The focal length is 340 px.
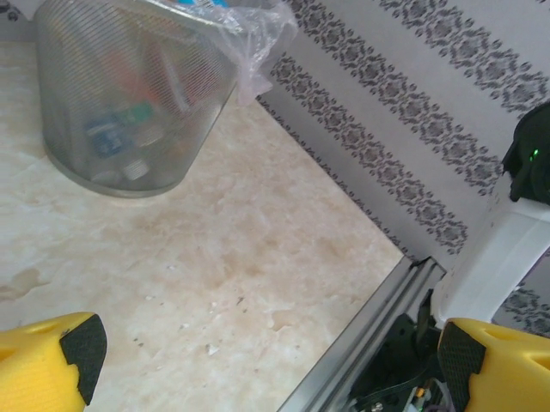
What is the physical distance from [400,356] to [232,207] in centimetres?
33.4

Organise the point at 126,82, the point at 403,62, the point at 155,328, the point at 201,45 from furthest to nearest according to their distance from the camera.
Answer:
the point at 403,62
the point at 155,328
the point at 126,82
the point at 201,45

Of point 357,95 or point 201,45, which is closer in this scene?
point 201,45

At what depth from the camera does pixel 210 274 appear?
1.514ft

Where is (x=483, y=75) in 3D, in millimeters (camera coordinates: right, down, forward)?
(376, -235, 587)

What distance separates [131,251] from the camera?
428 mm

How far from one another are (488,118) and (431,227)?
240 millimetres

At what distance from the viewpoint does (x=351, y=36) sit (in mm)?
709

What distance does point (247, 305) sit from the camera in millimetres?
457

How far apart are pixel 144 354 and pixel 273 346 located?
0.528ft

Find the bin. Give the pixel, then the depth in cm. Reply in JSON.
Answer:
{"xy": [120, 94], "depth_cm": 34.0}

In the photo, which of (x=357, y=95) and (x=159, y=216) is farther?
(x=357, y=95)

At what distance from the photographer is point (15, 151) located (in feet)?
1.436

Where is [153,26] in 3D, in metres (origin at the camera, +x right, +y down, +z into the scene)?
(-0.098, -0.155, 0.283)

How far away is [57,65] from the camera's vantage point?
1.107 ft

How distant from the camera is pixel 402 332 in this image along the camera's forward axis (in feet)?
1.721

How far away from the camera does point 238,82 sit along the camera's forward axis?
34.3cm

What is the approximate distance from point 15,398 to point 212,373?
353 millimetres
